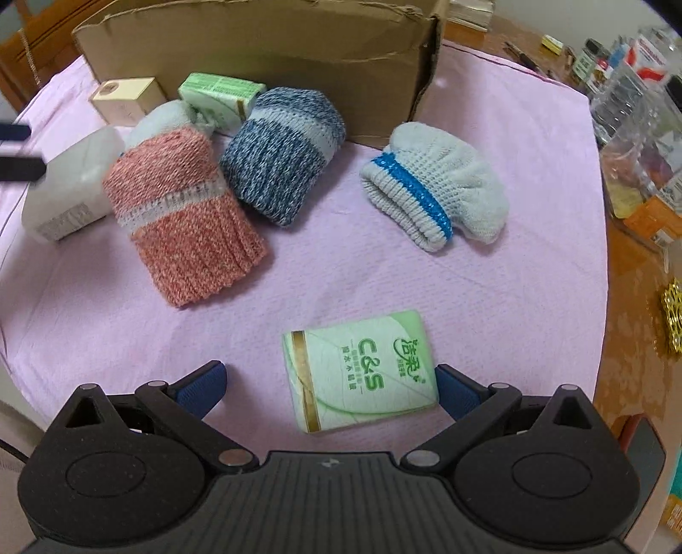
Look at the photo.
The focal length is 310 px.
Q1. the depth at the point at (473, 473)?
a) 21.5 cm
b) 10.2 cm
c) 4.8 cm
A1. c) 4.8 cm

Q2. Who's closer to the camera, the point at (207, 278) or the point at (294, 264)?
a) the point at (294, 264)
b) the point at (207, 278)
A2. b) the point at (207, 278)

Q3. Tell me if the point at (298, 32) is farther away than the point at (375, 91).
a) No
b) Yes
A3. a) No

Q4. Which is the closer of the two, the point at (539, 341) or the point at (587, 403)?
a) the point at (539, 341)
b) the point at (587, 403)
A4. b) the point at (587, 403)

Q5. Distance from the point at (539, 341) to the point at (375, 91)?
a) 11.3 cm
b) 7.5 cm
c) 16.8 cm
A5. c) 16.8 cm

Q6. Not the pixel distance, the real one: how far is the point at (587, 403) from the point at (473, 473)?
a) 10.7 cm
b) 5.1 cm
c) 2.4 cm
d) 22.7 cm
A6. b) 5.1 cm

